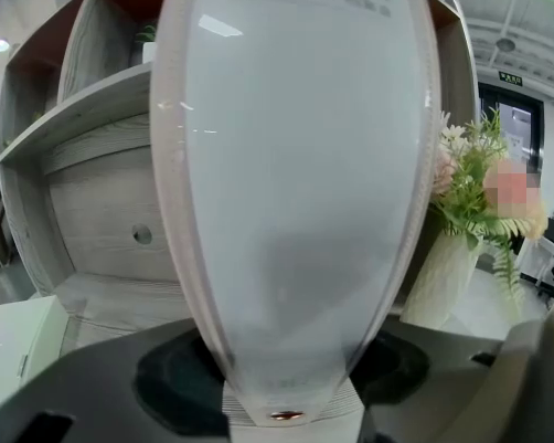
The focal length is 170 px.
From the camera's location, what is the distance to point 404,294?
273mm

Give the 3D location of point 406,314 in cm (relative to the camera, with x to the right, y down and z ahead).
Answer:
(20.5, 14.4, 19.8)

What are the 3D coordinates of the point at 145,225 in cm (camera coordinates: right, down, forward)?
(-25.9, 0.5, 28.0)

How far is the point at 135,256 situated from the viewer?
11.73 inches

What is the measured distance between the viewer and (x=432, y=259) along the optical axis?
6.67 inches

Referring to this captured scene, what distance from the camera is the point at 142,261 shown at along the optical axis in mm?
303

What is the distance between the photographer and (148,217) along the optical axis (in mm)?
275

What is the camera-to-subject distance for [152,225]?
11.08 inches

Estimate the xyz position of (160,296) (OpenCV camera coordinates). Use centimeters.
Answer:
(-23.5, 14.7, 27.7)

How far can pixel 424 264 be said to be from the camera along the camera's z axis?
0.186 m

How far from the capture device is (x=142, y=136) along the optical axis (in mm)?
219

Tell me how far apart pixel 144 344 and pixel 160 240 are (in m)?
0.293

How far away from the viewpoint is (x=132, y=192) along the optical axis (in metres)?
0.256
